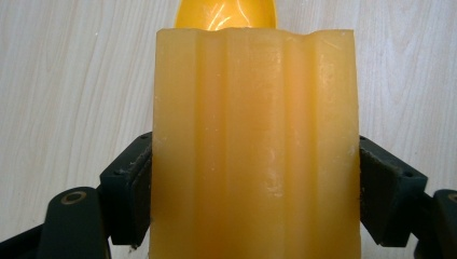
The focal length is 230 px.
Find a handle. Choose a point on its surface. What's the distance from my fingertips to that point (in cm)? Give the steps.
Where the fingertips would meet: pixel (248, 145), depth ≈ 11.4 cm
Handle: pixel (253, 146), depth ≈ 7.2 cm
Forward = object depth - fingertip depth = 7.2 - 11.4 = -4.2 cm
Right of the fingertips ≈ -0.2 cm
Down from the fingertips ≈ -0.2 cm
Distance = √(forward² + right² + down²) = √((-4.2)² + (-0.2)² + (-0.2)²) = 4.2 cm
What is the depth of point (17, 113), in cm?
26.4
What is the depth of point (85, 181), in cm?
24.1
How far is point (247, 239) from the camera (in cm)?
7.1
